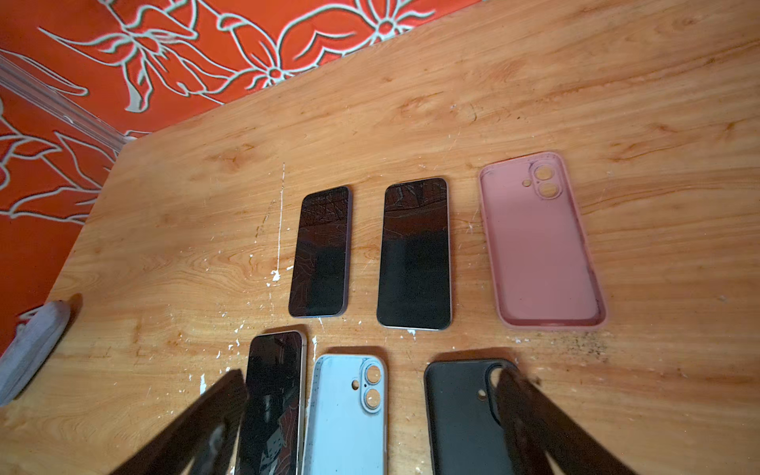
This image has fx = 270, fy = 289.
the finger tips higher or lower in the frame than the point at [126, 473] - higher
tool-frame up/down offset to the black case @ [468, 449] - 14 centimeters down
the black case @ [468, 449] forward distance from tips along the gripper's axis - 4 centimeters
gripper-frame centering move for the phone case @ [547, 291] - 14 centimeters right, then 5 centimeters down
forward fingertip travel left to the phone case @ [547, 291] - 11 centimeters
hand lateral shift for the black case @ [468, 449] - 7 centimeters right
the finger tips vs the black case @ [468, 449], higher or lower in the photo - higher
